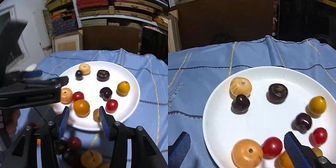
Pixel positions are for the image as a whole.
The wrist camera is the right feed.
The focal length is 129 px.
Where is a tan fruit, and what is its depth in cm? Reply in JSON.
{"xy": [241, 87], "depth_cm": 23.7}
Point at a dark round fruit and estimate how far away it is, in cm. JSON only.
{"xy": [241, 104], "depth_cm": 21.8}
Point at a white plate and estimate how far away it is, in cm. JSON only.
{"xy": [260, 120], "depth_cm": 22.6}
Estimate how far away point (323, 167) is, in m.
0.059
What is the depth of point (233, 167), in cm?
15.4
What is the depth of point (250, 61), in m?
0.359
